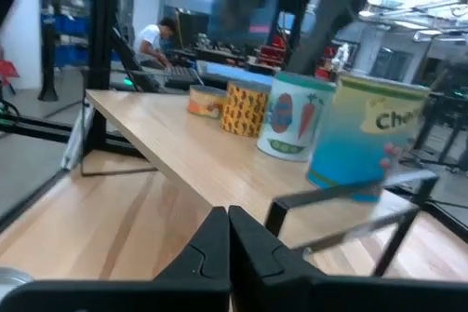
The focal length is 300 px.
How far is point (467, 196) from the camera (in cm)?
330.8
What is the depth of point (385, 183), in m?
0.22
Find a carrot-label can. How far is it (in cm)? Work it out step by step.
Pixel: (300, 101)
Opposite edges: (283, 159), (306, 76)
Apparent size = √((306 − 283)² + (159 − 76)²) = 86 px
Actual size ≈ 8.7 cm
Distance = focal length × actual size ÷ apparent size = 300 × 8.7 ÷ 86 = 30.3 cm
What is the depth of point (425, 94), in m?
0.22
